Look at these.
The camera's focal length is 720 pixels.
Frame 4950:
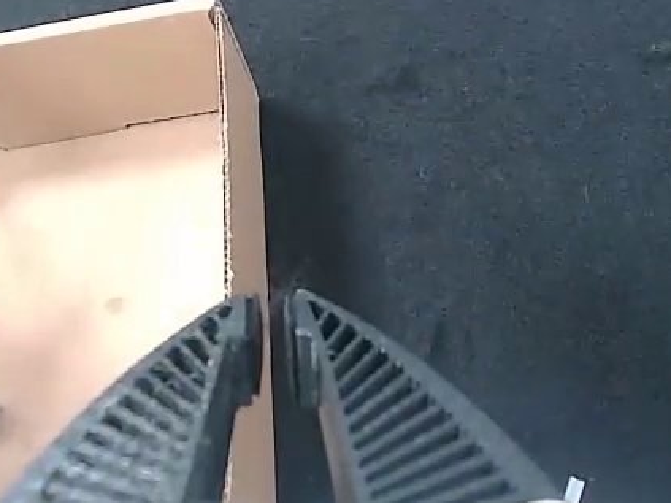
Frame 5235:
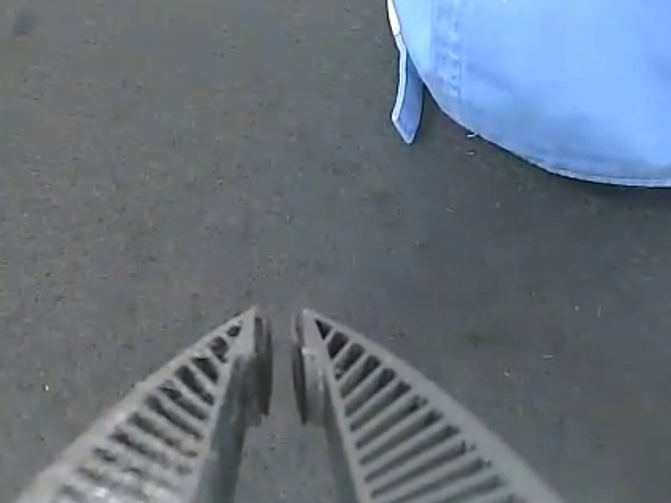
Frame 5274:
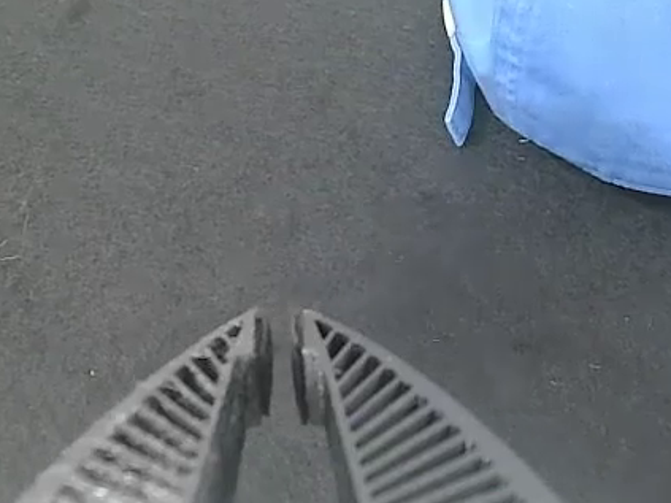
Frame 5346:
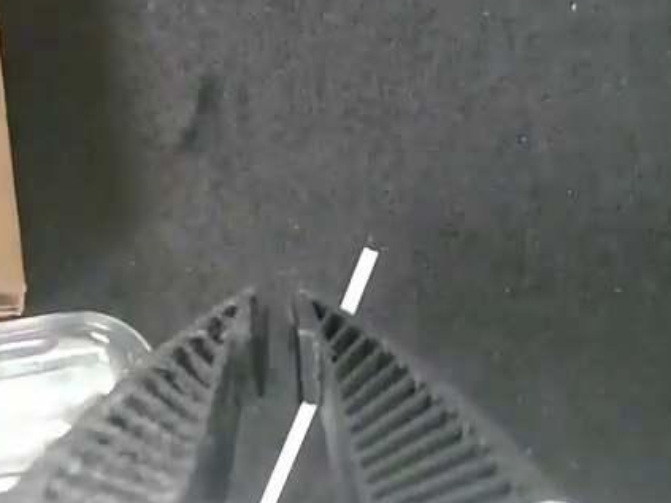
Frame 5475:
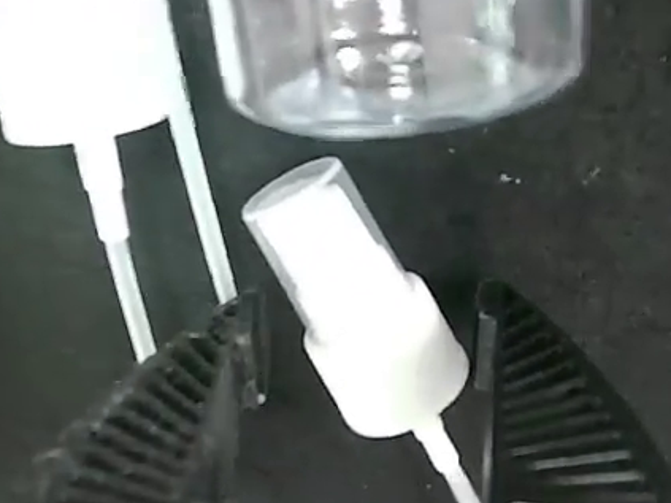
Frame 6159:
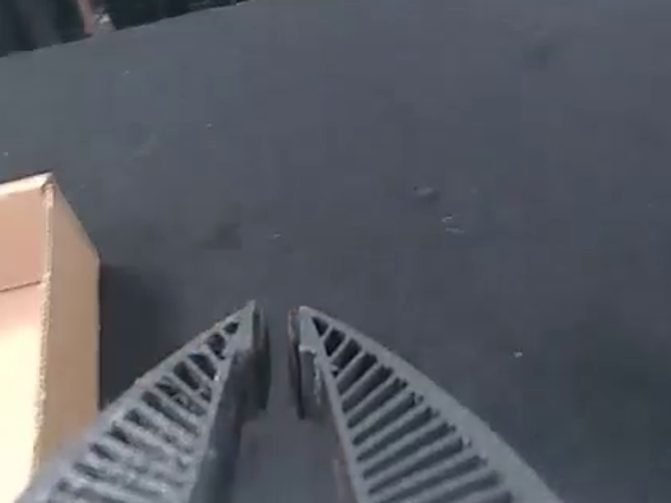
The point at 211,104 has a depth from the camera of 353 millimetres.
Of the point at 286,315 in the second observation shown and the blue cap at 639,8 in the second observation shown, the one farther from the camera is the point at 286,315 in the second observation shown.
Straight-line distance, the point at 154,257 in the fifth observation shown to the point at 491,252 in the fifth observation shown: 59 millimetres.
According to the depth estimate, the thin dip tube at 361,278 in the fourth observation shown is 175 millimetres from the camera.
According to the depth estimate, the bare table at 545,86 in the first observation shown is 241 millimetres from the camera.
